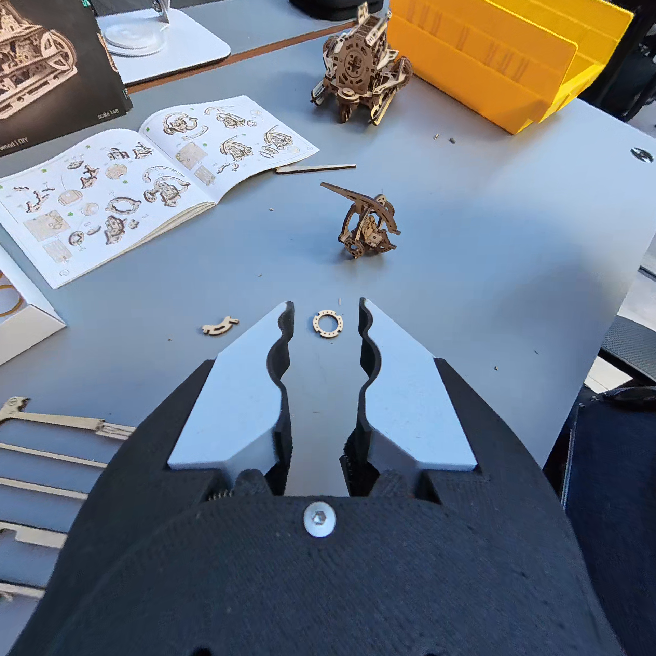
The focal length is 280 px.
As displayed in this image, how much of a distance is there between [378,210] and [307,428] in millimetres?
184

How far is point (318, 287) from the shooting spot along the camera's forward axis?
0.827ft

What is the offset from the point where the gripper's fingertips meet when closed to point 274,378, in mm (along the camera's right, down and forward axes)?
(-17, 31, -60)

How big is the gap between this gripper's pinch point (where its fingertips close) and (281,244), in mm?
141

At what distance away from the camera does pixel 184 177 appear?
283 millimetres

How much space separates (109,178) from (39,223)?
0.07 m

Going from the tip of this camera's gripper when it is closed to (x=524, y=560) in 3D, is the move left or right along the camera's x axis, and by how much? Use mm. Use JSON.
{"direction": "right", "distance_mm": 35}

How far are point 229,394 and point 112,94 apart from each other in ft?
1.33

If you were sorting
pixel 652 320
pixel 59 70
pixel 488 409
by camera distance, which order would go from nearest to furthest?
pixel 488 409, pixel 59 70, pixel 652 320

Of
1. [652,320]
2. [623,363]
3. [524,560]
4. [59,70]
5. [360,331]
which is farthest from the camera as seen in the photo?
[652,320]

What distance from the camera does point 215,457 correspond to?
6.4 cm

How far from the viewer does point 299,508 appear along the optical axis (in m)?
0.05

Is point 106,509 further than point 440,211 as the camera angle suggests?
No

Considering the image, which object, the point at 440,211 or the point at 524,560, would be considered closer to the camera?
the point at 524,560

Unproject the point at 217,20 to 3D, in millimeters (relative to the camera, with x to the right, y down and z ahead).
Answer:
(-180, -499, 447)

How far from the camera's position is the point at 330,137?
351 millimetres

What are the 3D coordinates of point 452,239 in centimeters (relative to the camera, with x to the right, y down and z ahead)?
(13.5, -9.6, 30.0)

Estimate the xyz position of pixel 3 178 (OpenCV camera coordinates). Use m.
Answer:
(-0.301, -0.138, 0.255)

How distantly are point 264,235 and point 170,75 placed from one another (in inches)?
12.10

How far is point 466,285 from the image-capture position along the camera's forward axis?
27.5cm

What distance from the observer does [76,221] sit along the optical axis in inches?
9.70

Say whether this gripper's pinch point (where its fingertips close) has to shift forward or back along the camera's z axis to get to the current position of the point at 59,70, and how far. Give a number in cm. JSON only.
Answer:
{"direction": "forward", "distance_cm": 10.7}

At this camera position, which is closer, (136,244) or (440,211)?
(136,244)

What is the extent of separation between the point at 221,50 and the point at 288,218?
33.4 centimetres

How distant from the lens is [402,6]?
403 millimetres

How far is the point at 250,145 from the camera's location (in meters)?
0.31

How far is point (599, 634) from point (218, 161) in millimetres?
367
